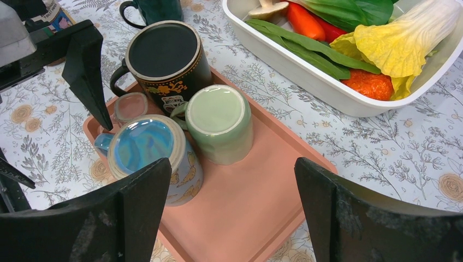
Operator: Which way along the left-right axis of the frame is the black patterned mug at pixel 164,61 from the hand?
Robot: left
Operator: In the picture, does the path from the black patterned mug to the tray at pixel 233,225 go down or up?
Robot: down
